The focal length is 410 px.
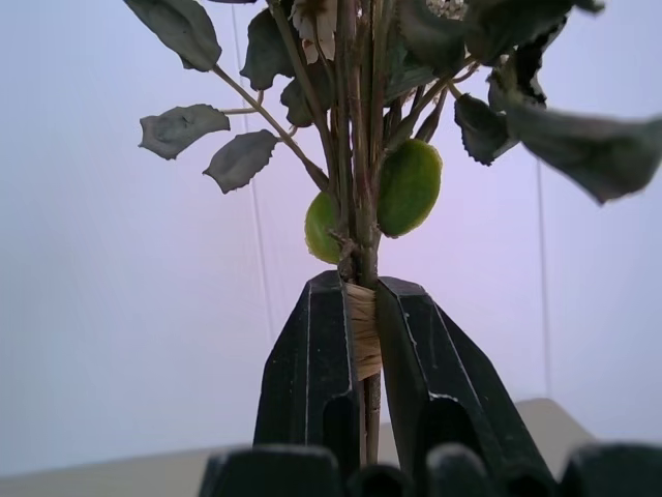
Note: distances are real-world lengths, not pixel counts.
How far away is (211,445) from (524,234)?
556 millimetres

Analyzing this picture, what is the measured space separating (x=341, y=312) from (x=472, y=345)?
24 millimetres

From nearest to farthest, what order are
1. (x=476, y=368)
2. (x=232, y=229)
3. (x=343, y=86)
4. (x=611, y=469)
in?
1. (x=611, y=469)
2. (x=476, y=368)
3. (x=343, y=86)
4. (x=232, y=229)

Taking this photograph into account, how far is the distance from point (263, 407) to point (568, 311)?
689 millimetres

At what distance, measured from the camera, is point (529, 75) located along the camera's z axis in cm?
9.0

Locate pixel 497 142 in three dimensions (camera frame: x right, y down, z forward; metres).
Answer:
(0.043, -0.027, 0.103)

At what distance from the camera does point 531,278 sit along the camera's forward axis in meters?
0.622

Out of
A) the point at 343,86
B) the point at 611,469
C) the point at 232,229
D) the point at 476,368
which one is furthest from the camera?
the point at 232,229

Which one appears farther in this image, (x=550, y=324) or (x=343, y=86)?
(x=550, y=324)

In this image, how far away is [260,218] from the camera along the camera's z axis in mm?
573

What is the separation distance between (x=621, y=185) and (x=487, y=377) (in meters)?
0.047

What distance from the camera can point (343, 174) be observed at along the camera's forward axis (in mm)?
105

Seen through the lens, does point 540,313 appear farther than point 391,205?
Yes

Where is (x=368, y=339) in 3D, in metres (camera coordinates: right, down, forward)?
(0.011, 0.022, 0.101)

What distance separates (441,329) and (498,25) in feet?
0.199

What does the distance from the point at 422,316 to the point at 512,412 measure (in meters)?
0.021

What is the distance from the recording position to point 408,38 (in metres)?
0.093

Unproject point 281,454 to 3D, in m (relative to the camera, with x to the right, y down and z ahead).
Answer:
(-0.005, 0.025, 0.050)

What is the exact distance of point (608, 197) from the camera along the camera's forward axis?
81 mm

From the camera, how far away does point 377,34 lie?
9.5 centimetres

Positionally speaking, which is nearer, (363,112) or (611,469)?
(611,469)

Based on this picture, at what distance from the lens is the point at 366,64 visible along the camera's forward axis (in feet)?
0.319

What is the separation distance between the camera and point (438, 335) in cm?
7.1
